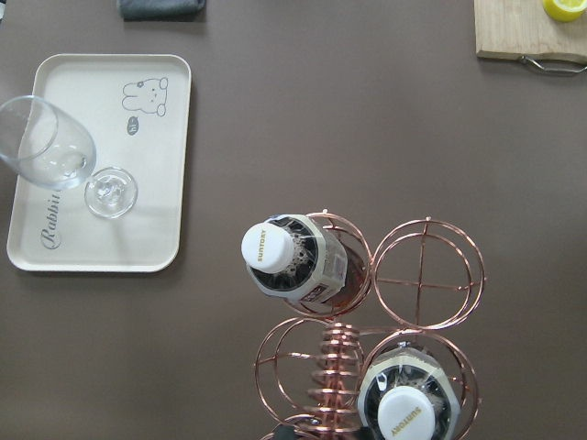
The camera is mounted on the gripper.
Query: depth check: the point at (389,115) beyond the point at (131,388)?
Result: Yes.
Query: In this photo, does the point at (511,39) lie less than 30 cm from the point the shot was taken from?
Result: No.
Query: Is the point at (25,82) less than 40 cm out from the lens?
Result: No.
